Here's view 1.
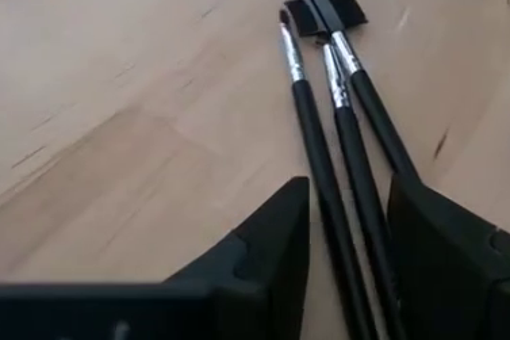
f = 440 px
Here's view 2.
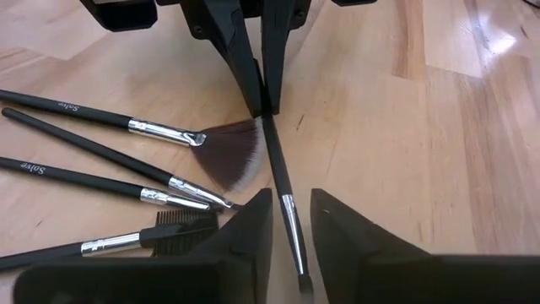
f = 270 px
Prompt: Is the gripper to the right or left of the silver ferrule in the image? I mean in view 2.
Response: right

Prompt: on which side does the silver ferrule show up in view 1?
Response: right

